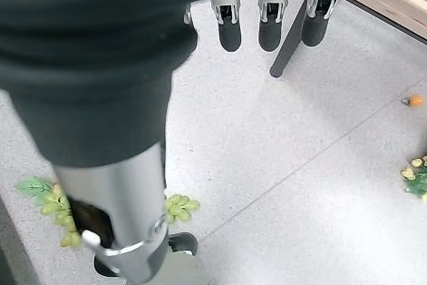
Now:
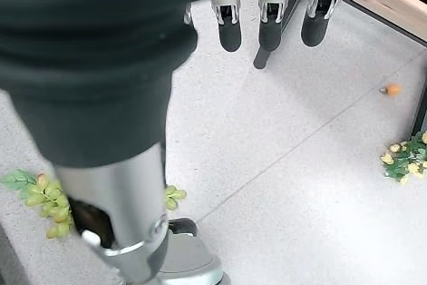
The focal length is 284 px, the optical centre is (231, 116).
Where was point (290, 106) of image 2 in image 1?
[307, 116]
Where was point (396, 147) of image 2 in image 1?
[418, 162]
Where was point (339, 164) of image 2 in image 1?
[357, 178]
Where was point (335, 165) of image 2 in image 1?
[354, 179]
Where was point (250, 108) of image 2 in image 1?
[266, 118]
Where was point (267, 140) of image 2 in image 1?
[283, 151]
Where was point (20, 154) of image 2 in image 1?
[36, 161]
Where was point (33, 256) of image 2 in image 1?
[47, 263]
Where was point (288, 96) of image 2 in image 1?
[305, 106]
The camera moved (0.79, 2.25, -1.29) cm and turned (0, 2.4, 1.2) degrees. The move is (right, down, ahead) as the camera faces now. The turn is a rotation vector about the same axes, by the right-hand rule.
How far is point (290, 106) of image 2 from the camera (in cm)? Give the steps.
Same point in image 1: (307, 116)
Lens distortion: small
Without the rotation = (307, 116) rotated by (0, -2.4, -1.2) degrees = (294, 115)
Parallax in y = 115 - 106 = 9 px, too small to triangulate
Depth by eye: about 72.3 cm
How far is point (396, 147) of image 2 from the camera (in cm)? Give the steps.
Same point in image 1: (418, 162)
Lens distortion: small
Without the rotation = (418, 162) rotated by (0, -2.4, -1.2) degrees = (402, 157)
Parallax in y = 157 - 147 = 10 px
Pixels from centre = 157 - 116 = 41 px
Depth = (focal length * move down - pixels from centre * move ahead) / parallax = (284 * 2.25 - 41 * (-1.29)) / 10 = (639 - (-52.89)) / 10 = 691.89 / 10 = 69.2 cm
